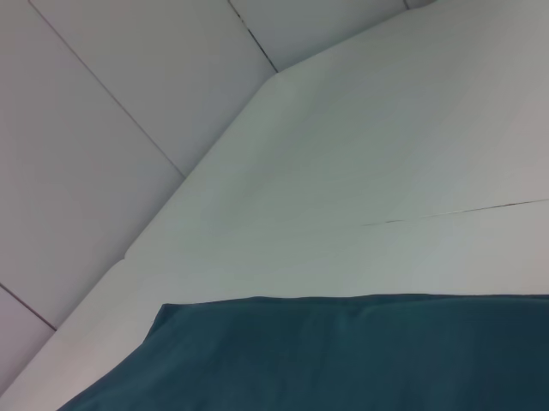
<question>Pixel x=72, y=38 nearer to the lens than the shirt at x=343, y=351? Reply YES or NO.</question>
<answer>NO</answer>
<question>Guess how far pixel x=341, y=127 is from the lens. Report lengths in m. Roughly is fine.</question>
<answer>About 0.76 m from the camera.</answer>
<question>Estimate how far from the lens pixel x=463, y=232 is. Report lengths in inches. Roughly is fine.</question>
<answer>Roughly 17 in from the viewpoint.</answer>
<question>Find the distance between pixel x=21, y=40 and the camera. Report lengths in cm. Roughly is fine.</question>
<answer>88 cm from the camera.</answer>
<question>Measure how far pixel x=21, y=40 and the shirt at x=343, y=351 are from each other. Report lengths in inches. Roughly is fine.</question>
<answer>Roughly 31 in.</answer>
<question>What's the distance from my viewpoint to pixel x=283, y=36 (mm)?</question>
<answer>Close to 1181 mm.</answer>
